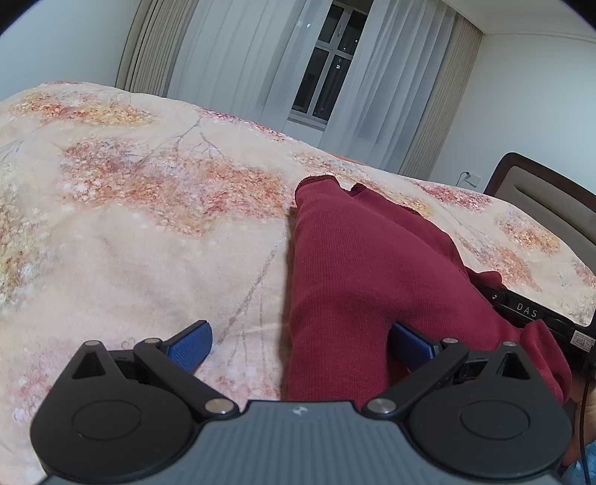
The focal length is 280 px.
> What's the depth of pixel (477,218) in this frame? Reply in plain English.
The photo places pixel (477,218) at a depth of 580 millimetres.
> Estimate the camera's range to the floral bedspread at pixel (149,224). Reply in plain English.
As far as I can tell, the floral bedspread at pixel (149,224) is 183 millimetres from the camera.
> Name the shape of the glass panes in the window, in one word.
Rectangular
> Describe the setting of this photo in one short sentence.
It is a bedroom with a bed, pale walls and a curtained window.
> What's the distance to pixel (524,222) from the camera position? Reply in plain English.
The photo places pixel (524,222) at a depth of 615 millimetres.
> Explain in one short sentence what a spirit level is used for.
A spirit level is used to check whether a surface is level or upright.
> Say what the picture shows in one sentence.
A dark red piece of fabric lies on a patterned bedspread in front of a gripper, with another black device at the right and a window behind.
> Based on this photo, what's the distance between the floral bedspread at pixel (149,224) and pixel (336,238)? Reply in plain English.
Straight-line distance, the floral bedspread at pixel (149,224) to pixel (336,238): 136 millimetres.
